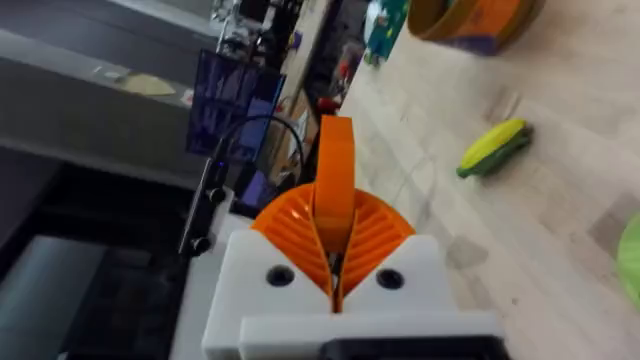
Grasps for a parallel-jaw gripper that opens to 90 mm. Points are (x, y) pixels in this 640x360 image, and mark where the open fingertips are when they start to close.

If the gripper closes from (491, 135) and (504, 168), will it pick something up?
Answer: Yes

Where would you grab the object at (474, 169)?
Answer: [[498, 121], [510, 174]]

